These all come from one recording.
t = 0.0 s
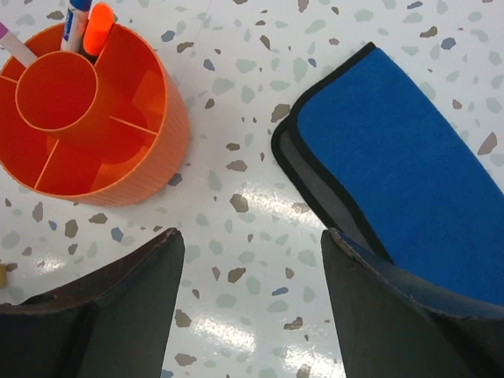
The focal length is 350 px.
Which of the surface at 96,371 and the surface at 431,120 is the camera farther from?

surface at 431,120

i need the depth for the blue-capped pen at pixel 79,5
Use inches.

10.2

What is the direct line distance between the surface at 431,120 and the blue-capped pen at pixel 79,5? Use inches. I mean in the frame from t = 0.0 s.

12.7

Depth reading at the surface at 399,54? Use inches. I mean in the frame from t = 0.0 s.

14.1

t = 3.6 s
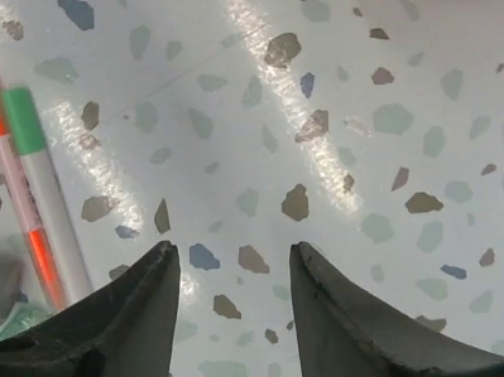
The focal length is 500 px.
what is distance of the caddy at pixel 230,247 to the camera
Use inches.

10.4

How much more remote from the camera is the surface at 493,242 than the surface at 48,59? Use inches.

2.0

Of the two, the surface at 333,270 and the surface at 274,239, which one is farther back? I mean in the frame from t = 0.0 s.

surface at 274,239

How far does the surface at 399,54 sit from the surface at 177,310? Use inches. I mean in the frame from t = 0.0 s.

13.6

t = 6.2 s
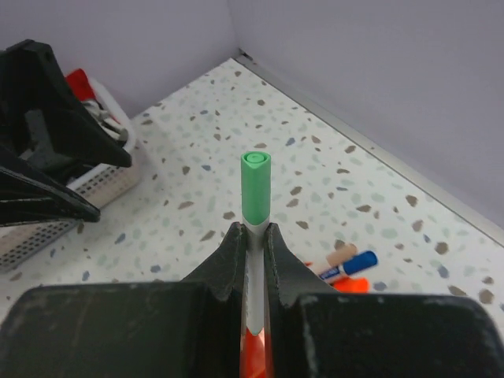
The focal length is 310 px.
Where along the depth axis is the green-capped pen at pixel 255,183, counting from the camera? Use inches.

4.7

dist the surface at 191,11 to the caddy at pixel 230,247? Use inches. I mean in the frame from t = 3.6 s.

4.7

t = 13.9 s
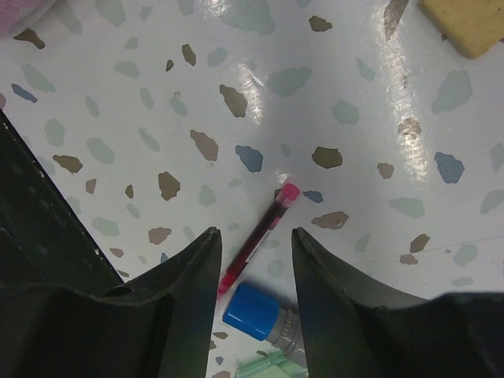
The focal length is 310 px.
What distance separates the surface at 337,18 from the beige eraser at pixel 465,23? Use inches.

1.9

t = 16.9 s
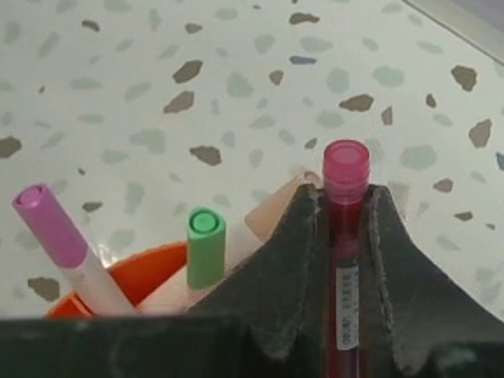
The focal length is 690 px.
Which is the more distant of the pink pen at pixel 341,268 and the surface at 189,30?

surface at 189,30

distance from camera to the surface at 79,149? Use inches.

16.0

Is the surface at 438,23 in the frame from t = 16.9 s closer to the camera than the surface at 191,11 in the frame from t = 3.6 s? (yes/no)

No.

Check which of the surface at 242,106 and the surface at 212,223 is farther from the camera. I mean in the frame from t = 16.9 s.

surface at 242,106

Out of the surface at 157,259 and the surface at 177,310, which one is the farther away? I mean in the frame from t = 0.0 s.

surface at 177,310

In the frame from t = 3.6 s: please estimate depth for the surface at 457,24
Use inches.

9.7

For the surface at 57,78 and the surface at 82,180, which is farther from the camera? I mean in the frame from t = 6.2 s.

surface at 82,180

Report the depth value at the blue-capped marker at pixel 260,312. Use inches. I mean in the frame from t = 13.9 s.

7.8

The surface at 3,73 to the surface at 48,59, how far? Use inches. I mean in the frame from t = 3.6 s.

0.9

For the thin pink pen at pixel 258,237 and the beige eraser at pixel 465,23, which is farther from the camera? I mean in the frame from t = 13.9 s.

thin pink pen

